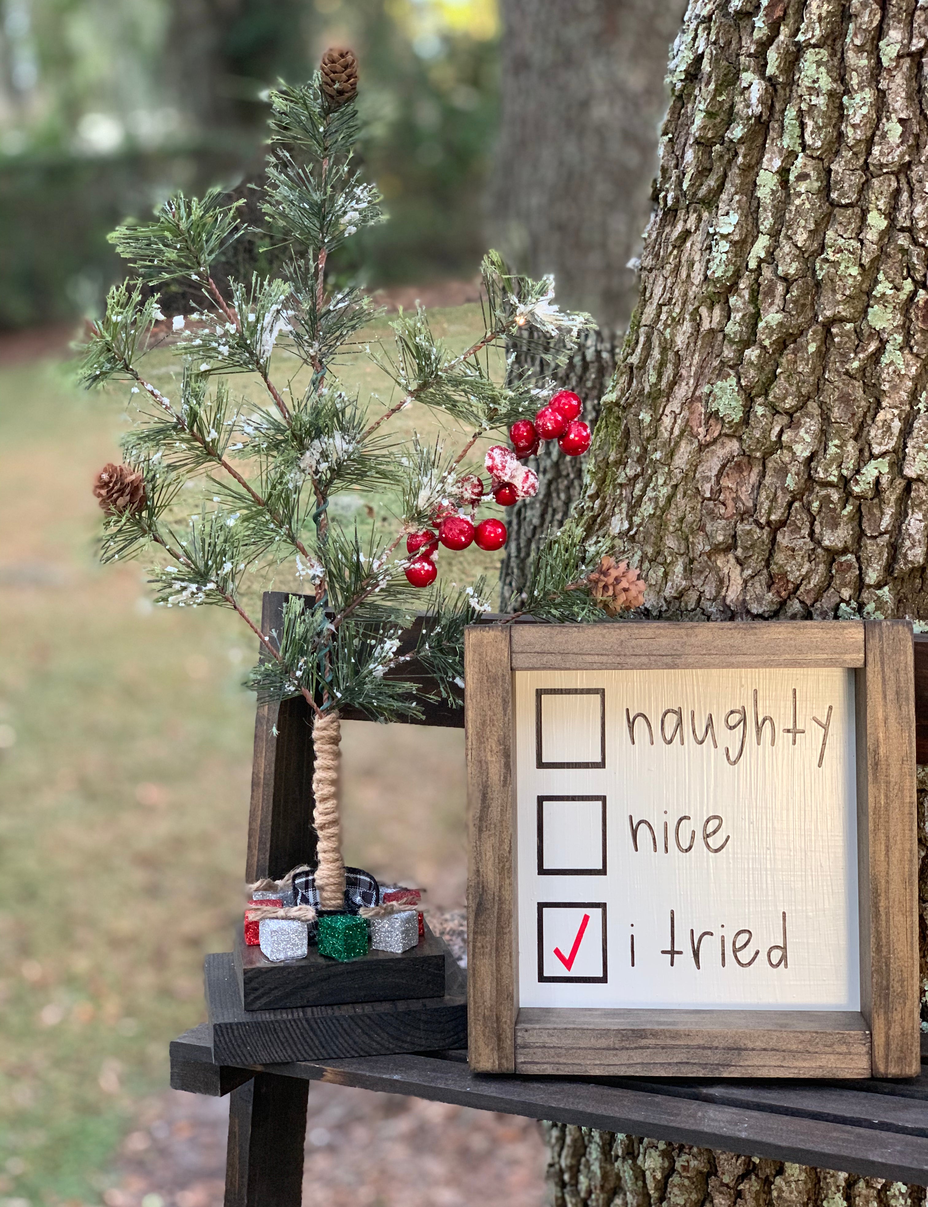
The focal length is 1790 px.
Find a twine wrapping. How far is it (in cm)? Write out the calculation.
Pixel: (327, 811)
Edges: (325, 712), (332, 908)
Size in the image = sqrt((332 - 325)**2 + (908 - 712)**2) = 196 px
Actual size ~ 9.2 cm
Distance from the camera = focal length * actual size / size in the image = 1790 * 9.2 / 196 = 84.0 cm
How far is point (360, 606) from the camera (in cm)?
84.4
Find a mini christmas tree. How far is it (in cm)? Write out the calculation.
Pixel: (322, 443)
Edges: (274, 93), (340, 908)
Size in the image = sqrt((340 - 274)**2 + (908 - 93)**2) = 818 px
Actual size ~ 37.8 cm
Distance from the camera = focal length * actual size / size in the image = 1790 * 37.8 / 818 = 82.7 cm
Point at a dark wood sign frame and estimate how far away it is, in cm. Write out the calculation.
Pixel: (700, 1030)
Edges: (682, 1073), (722, 624)
Size in the image = sqrt((722 - 682)**2 + (1073 - 624)**2) = 451 px
Actual size ~ 19.9 cm
Distance from the camera = focal length * actual size / size in the image = 1790 * 19.9 / 451 = 79.0 cm
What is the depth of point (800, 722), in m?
0.807
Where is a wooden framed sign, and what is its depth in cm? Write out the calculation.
Pixel: (690, 849)
Edges: (567, 624), (806, 1073)
Size in the image = sqrt((806 - 567)**2 + (1073 - 624)**2) = 509 px
Actual size ~ 22.9 cm
Distance from the camera = focal length * actual size / size in the image = 1790 * 22.9 / 509 = 80.5 cm
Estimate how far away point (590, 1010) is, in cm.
80.6
